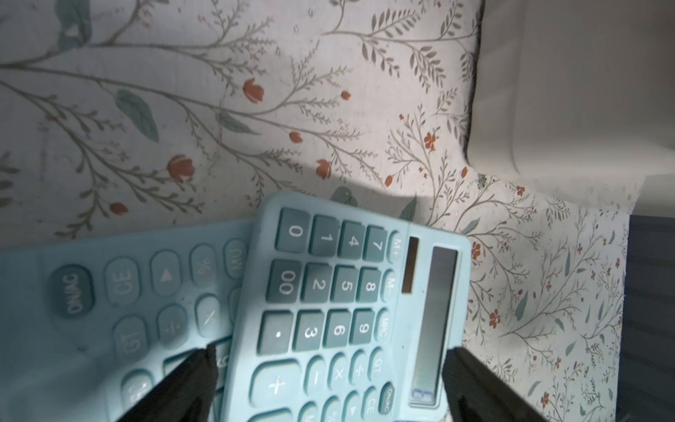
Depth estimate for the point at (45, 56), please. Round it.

0.10 m

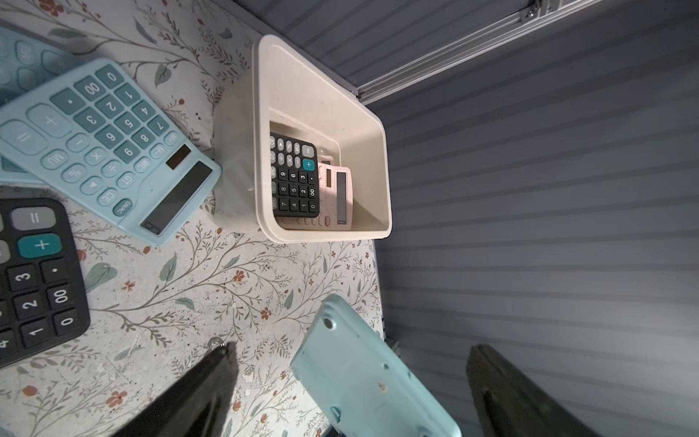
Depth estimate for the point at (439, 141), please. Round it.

0.65 m

